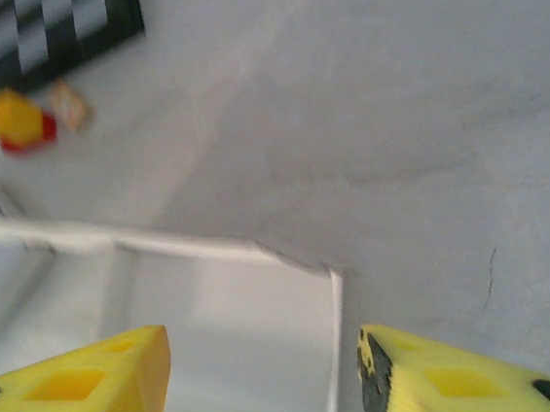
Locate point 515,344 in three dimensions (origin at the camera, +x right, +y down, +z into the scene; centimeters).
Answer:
(15.4, 8.9, 25.2)

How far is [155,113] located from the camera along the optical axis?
38.0 centimetres

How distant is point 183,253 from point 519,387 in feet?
0.99

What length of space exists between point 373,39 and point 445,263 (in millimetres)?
191

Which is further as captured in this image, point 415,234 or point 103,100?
point 103,100

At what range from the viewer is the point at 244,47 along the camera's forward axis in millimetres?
362

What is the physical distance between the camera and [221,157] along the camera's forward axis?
34.6cm

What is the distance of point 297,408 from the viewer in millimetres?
284

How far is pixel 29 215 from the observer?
1.343 ft

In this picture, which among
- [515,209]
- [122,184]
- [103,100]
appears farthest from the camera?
[103,100]

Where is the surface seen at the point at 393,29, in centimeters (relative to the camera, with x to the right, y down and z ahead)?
(9.8, -14.7, 31.8)

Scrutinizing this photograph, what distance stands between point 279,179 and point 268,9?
171 millimetres

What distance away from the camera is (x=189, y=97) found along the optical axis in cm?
37.1

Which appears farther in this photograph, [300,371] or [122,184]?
[122,184]

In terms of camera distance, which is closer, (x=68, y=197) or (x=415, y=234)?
(x=415, y=234)

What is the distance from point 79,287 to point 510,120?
1.308ft

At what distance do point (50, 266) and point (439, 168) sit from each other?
0.38 m

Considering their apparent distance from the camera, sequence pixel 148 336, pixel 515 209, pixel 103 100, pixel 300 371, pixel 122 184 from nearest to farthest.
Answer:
pixel 148 336
pixel 515 209
pixel 300 371
pixel 122 184
pixel 103 100

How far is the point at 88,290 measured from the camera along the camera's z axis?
0.36 meters

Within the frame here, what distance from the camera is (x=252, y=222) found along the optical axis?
32.4 centimetres

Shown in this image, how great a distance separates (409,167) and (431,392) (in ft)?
0.82

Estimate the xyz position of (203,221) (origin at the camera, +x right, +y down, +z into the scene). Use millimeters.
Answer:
(-63, 13, 339)

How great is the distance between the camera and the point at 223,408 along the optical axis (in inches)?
11.87
